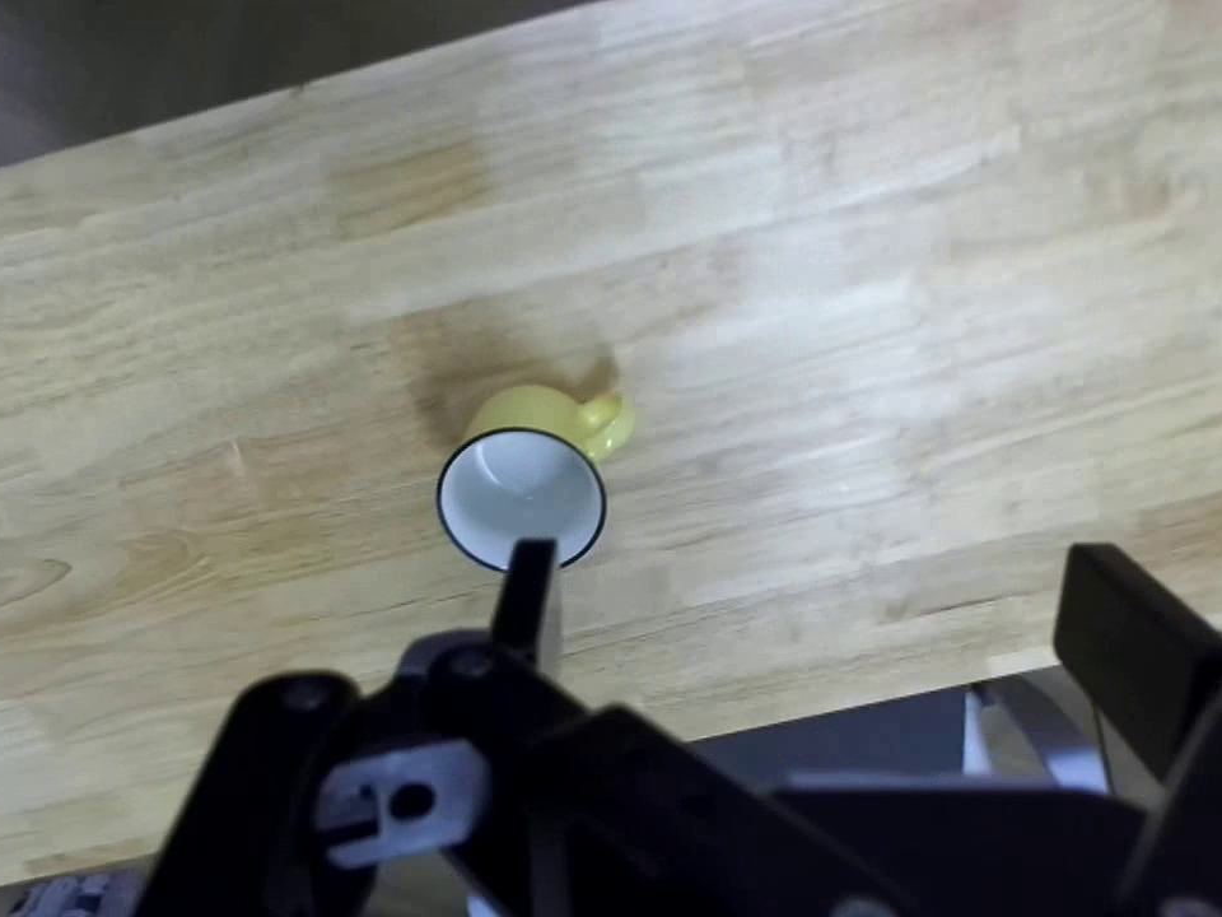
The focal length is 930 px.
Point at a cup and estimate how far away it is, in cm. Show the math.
Position in the image: (518, 482)
Opposite edges: (501, 570), (554, 390)
Apparent size = sqrt((554 - 501)^2 + (570 - 390)^2) = 188 px
Actual size: about 11.2 cm
Distance from the camera = focal length * actual size / apparent size = 930 * 11.2 / 188 = 55.4 cm
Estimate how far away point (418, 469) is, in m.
0.616
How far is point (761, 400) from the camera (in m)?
0.600
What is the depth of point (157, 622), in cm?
66.4
